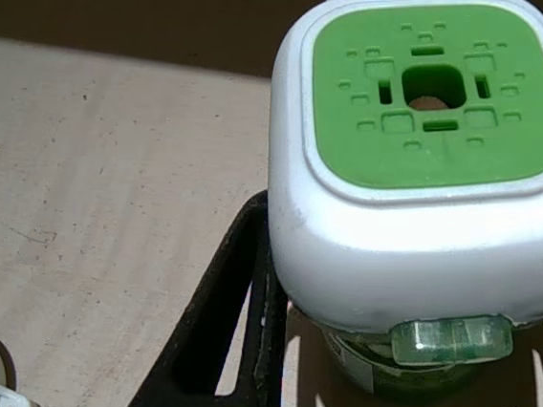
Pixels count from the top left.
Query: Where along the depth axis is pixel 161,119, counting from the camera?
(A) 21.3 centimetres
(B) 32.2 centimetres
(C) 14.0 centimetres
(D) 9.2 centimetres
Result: (A)
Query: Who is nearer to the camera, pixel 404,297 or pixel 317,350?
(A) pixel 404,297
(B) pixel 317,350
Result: (A)
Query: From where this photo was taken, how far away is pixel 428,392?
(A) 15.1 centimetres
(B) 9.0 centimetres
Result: (A)
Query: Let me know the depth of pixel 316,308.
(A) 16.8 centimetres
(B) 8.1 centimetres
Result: (B)
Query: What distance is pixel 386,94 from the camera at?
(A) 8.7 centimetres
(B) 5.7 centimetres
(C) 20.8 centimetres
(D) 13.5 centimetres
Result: (A)
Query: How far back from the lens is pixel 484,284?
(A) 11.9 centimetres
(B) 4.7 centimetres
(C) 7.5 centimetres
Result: (C)
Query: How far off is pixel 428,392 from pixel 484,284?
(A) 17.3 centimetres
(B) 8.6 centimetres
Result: (B)
